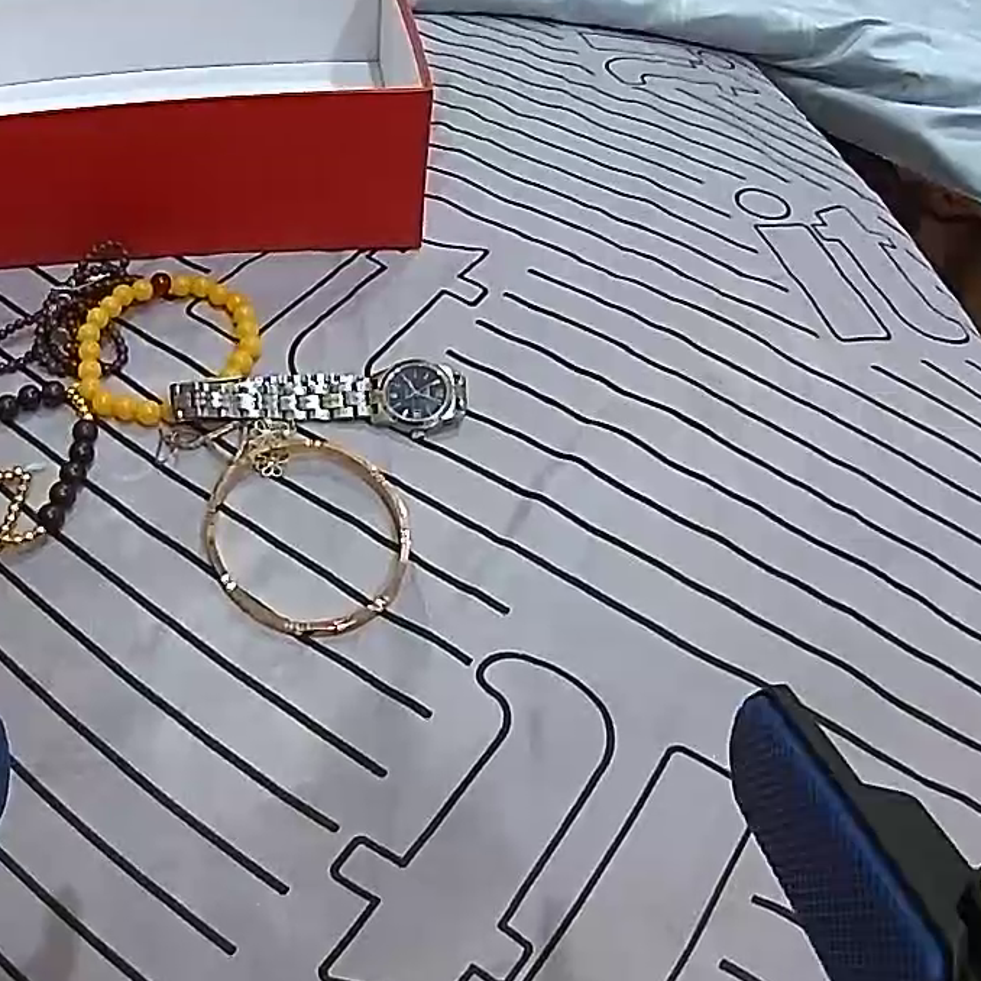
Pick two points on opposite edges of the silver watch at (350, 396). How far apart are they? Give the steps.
Physical size ≈ 9.0 cm
Endpoints: (168, 396), (465, 396)
Size in pixels = 465 - 168 = 297 px
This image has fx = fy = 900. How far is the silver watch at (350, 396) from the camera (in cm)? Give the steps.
Distance from the camera = focal length × physical size / size in pixels = 900 × 9.0 / 297 = 27.3 cm
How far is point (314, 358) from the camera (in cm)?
29.4
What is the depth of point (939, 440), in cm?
27.6
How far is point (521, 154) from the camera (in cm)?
38.6
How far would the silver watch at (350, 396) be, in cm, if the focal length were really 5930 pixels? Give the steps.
Distance from the camera = focal length × physical size / size in pixels = 5930 × 9.0 / 297 = 179.7 cm
